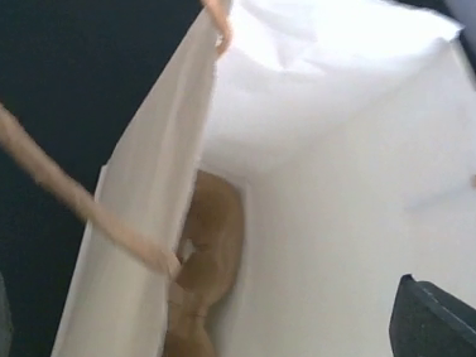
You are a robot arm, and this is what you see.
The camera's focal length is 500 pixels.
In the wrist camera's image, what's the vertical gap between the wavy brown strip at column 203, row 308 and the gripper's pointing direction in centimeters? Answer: down: 20.5cm
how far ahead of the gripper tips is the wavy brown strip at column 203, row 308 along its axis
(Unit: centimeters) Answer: 20.5cm
